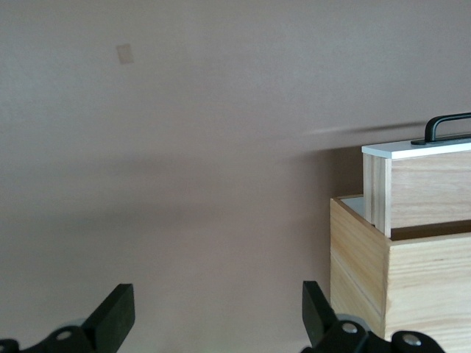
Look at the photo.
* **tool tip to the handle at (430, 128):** 0.375 meters
